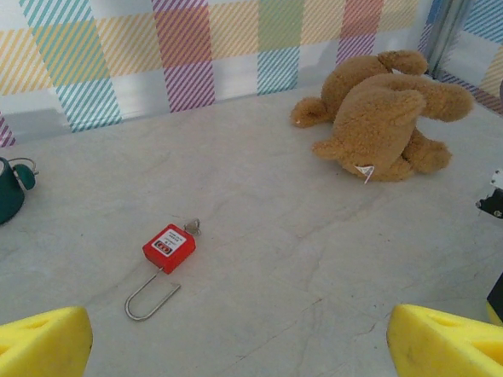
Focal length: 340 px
**Question:** Which side of centre, left or right, is the only one the teddy bear is absent from?
**Answer:** left

**Question:** After a horizontal flip of this photo, the gripper would be on which side of the teddy bear: right or left?
**Answer:** right

